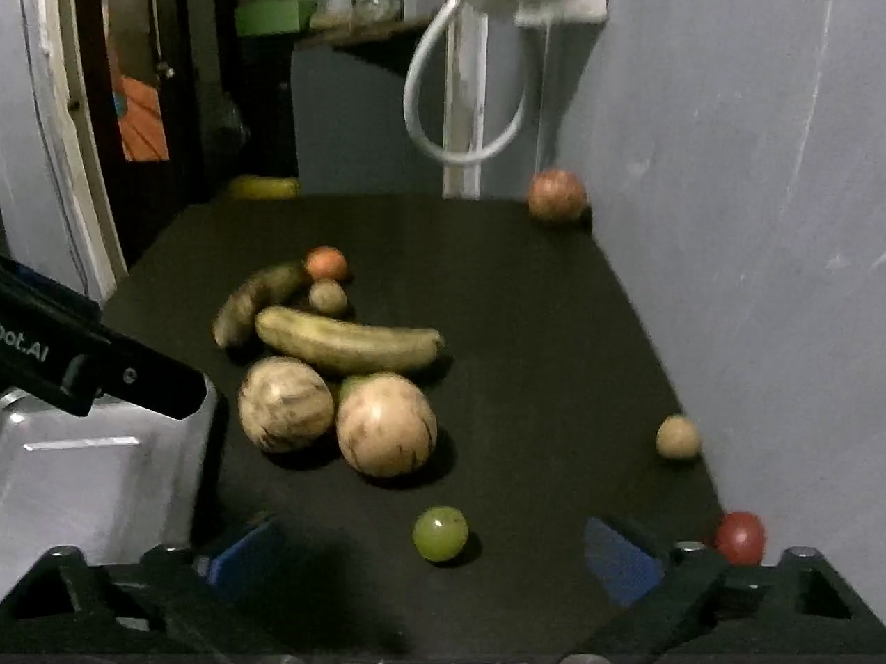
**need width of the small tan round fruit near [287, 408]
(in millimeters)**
52 mm

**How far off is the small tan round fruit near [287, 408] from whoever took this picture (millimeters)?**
268 mm

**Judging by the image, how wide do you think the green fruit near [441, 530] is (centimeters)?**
2.7 cm

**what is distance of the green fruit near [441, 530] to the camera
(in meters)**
0.237 m

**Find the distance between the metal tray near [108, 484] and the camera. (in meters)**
0.271 m

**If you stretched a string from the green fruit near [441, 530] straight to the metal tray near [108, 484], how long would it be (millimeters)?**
205 mm

